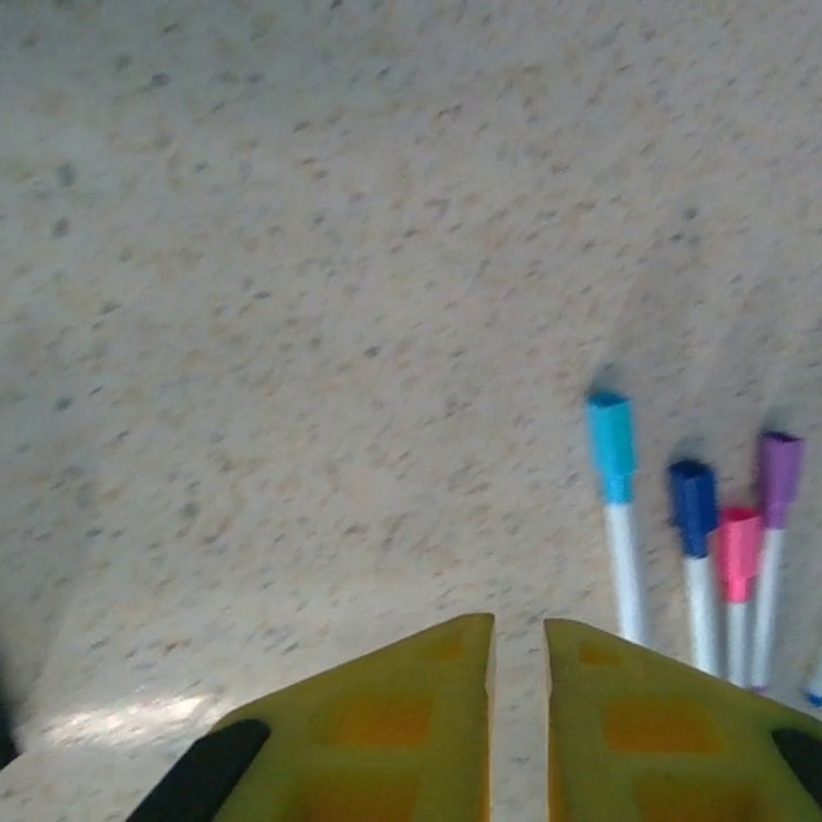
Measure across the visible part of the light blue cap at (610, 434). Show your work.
Real span ≈ 3.6 cm
Opposite edges: (607, 393), (617, 502)
Span in pixels = √((617 - 607)² + (502 - 393)²) = 109 px
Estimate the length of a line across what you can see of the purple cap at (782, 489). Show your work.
Real span ≈ 3.5 cm
Opposite edges: (782, 434), (782, 528)
Span in pixels = 528 - 434 = 94 px
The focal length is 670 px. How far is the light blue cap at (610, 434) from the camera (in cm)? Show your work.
Depth = focal length × real span / span in pixels = 670 × 3.6 / 109 = 22.1 cm
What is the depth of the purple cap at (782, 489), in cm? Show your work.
Depth = focal length × real span / span in pixels = 670 × 3.5 / 94 = 24.9 cm
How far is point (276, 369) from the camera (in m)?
0.174
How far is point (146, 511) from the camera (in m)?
0.169
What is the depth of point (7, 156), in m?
0.142
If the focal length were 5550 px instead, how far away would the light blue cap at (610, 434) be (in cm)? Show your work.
Depth = focal length × real span / span in pixels = 5550 × 3.6 / 109 = 183.3 cm
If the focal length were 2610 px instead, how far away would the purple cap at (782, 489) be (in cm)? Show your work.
Depth = focal length × real span / span in pixels = 2610 × 3.5 / 94 = 97.2 cm
